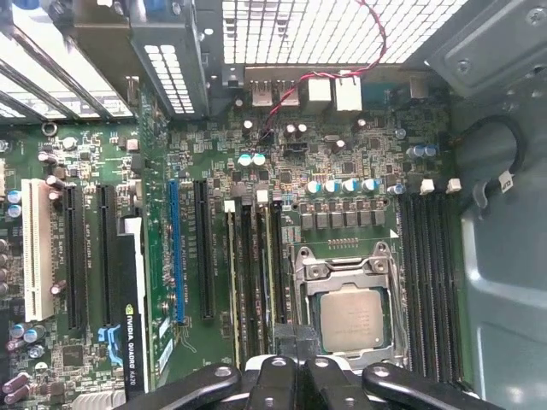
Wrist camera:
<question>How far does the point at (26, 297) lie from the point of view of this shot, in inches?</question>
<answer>Estimated at 7.8 in.</answer>
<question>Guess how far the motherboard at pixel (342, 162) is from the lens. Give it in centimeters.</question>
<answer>24.2 cm or so.</answer>
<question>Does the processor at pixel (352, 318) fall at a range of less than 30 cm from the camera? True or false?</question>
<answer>true</answer>
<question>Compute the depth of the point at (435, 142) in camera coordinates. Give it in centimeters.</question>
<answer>Its depth is about 25.1 cm.</answer>
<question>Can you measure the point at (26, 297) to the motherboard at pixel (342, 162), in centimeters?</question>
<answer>I'd say 21.8 cm.</answer>
